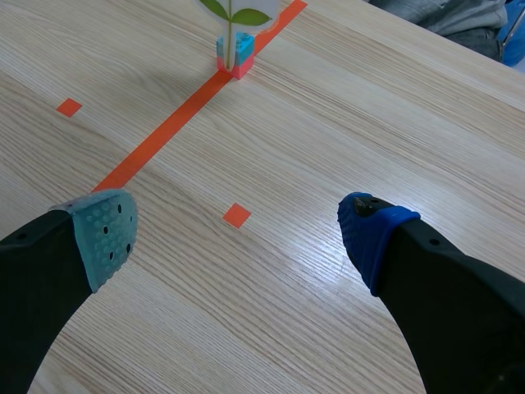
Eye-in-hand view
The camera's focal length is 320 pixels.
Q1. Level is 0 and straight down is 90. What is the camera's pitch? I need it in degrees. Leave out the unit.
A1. 63

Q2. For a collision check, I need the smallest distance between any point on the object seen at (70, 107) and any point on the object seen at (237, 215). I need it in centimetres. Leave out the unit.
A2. 20.0

